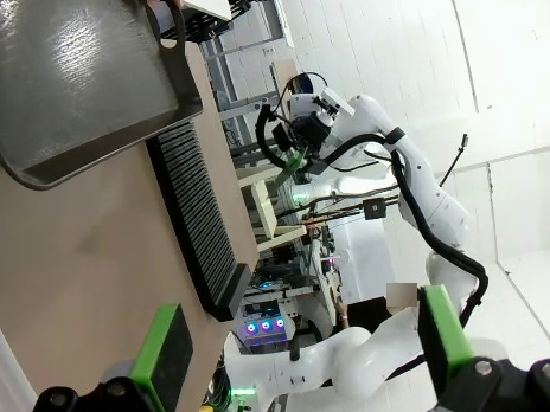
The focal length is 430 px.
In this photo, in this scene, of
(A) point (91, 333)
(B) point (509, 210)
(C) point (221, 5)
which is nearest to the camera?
(A) point (91, 333)

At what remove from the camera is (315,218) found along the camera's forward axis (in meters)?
2.685

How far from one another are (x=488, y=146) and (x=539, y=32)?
1.377 m

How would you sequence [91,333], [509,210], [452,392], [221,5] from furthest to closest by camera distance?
[509,210]
[221,5]
[91,333]
[452,392]

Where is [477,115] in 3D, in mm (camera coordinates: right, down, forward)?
(2113, -934, 4085)

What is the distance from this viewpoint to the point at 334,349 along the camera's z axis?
1.021 meters

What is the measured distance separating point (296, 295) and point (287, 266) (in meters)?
0.271

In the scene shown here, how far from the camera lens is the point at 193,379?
0.645 metres

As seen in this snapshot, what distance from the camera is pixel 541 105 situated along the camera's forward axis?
3.917m

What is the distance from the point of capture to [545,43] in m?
3.668

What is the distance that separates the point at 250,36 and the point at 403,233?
2.566 metres

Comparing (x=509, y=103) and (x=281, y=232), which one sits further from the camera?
(x=509, y=103)

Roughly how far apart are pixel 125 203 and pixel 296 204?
6.805 feet

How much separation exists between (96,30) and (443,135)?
4.311m

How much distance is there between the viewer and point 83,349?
416mm

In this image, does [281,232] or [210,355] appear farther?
[281,232]

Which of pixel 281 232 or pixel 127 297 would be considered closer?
pixel 127 297

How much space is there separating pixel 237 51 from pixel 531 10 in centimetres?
307.1

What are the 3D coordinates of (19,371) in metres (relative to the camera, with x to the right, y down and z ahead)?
(-0.156, 0.102, 0.218)

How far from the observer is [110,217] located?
530 millimetres

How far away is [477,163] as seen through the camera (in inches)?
167.96

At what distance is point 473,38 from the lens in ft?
12.515

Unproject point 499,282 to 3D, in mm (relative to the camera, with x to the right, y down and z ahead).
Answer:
(2511, 886, 4331)
